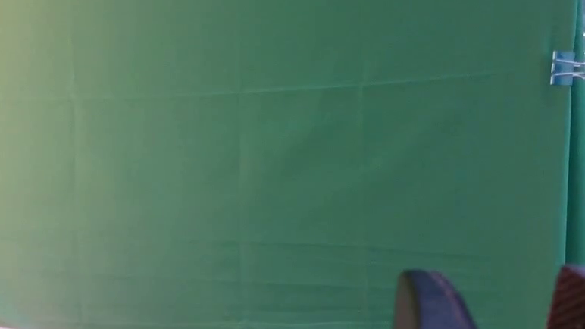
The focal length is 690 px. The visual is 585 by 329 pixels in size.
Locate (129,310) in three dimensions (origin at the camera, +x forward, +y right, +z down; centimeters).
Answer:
(75.0, -17.8, 16.0)

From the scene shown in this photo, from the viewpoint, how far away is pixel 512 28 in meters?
0.645

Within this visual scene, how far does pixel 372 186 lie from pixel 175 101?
220mm

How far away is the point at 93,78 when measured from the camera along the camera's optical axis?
72.1cm

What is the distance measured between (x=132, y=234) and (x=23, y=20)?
0.855ft

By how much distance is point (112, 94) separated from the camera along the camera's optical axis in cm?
72.0

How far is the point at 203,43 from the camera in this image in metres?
0.697

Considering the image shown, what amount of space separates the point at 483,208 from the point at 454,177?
0.039 metres

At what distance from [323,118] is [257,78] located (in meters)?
0.078

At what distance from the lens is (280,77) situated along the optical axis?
0.688 meters

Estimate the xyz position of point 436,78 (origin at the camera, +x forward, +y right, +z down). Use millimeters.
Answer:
(663, 137, -82)

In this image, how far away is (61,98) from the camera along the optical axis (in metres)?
0.730

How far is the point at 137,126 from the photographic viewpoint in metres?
0.720

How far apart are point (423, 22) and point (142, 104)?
29.8 cm

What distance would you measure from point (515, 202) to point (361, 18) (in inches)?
8.97

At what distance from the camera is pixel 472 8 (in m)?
0.649

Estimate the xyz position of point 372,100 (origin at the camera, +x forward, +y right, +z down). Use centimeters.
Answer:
(67.6, 7.8, -6.3)

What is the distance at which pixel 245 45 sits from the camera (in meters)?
0.689
